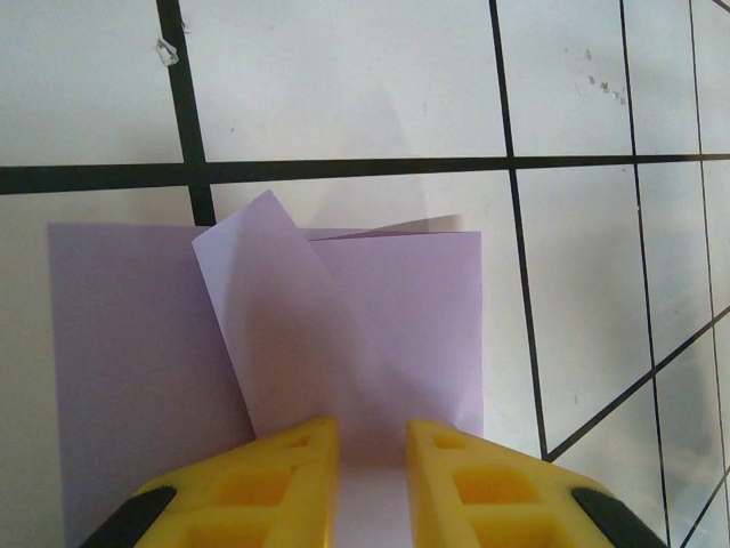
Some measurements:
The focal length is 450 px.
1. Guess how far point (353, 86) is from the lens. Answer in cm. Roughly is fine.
Around 10 centimetres.
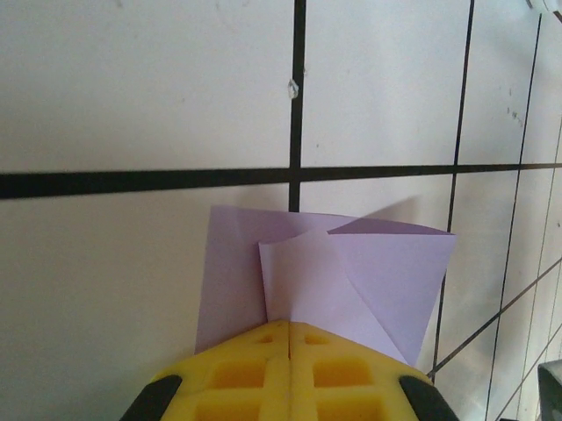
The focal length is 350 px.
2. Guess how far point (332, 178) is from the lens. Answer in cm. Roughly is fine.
Around 10 centimetres.
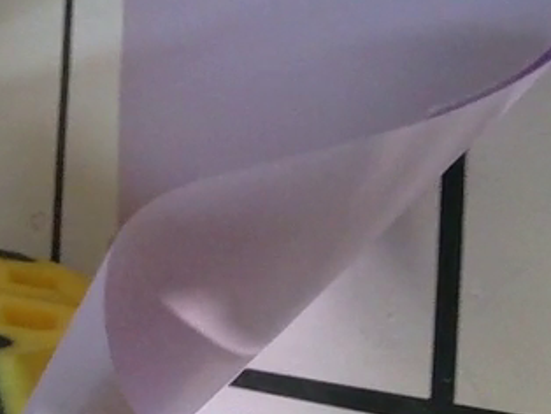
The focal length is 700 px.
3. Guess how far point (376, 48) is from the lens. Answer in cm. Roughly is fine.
Around 12 centimetres.
